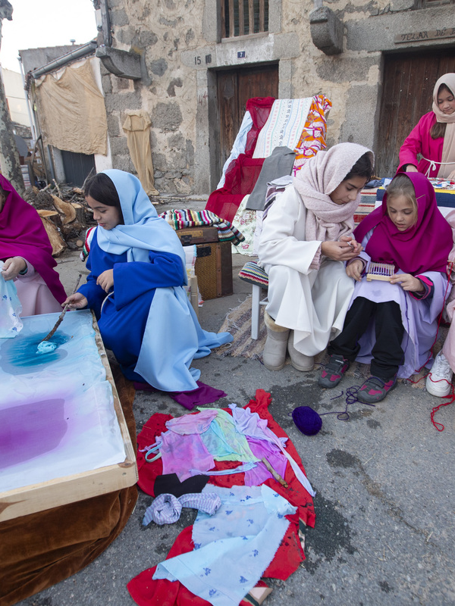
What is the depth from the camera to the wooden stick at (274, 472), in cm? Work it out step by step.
Opposite edges: (261, 458), (286, 487)
True size across the view ~ 16.4 cm
Size in pixels = sqrt((286 - 261)**2 + (487 - 458)**2) = 38 px
Focal length ~ 400 px
Depth = focal length * true size / size in pixels = 400 * 16.4 / 38 = 172.6 cm
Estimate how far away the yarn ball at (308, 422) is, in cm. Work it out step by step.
Opposite edges: (292, 420), (322, 420)
True size across the view ~ 14.2 cm
Size in pixels = 322 - 292 = 30 px
Depth = focal length * true size / size in pixels = 400 * 14.2 / 30 = 189.3 cm
